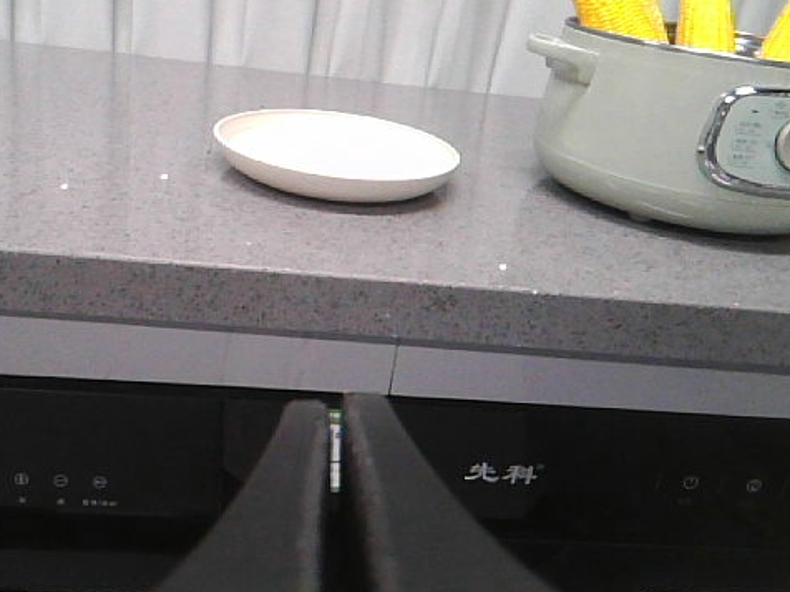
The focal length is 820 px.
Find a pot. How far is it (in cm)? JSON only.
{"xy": [711, 140], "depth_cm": 57.9}
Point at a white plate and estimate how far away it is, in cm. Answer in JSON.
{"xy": [302, 151], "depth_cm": 70.0}
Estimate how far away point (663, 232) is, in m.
0.627
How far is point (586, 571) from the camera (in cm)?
60.6
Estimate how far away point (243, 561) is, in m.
0.076
